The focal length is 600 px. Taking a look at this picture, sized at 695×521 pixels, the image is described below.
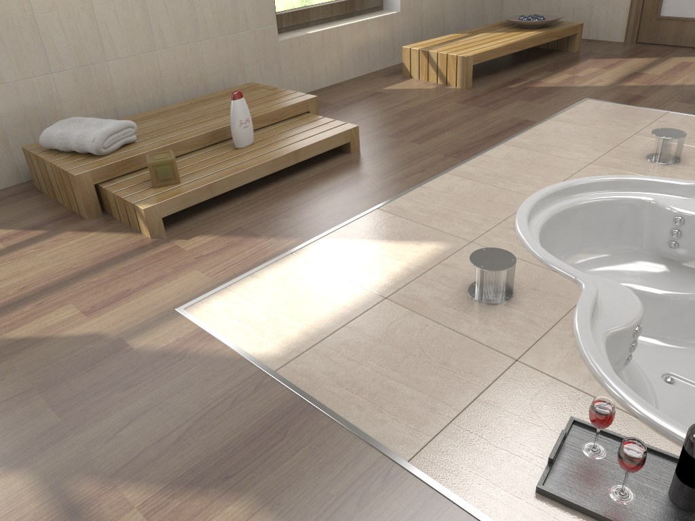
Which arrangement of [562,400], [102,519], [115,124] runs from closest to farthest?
[102,519]
[562,400]
[115,124]

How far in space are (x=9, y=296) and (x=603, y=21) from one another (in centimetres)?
506

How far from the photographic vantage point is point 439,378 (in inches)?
66.3

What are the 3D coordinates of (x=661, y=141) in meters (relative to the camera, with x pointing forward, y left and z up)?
(2.85, -1.49, 0.56)

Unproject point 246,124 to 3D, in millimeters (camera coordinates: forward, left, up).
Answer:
(2982, 499, 674)

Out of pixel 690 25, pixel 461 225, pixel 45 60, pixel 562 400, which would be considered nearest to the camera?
pixel 562 400

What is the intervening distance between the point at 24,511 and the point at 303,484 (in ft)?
2.12

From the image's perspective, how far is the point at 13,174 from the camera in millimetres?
3132

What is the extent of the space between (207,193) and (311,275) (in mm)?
759

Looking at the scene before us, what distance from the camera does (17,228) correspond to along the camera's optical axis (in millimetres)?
2695

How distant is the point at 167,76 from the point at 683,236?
2.88 m

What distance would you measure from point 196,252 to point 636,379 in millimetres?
1732

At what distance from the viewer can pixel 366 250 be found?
2331 mm

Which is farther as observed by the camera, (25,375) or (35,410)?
(25,375)

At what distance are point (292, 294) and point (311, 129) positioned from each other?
4.50 ft

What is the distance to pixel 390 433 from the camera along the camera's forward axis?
4.98 ft

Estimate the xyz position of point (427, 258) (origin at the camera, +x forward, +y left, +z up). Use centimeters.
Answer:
(225, -30, 1)

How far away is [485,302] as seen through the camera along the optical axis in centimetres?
197

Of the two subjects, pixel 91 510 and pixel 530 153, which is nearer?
pixel 91 510

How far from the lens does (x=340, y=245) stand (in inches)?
93.5

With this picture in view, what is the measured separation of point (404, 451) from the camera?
147cm

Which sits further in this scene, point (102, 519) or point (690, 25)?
point (690, 25)

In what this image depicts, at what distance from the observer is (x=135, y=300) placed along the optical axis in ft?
6.98
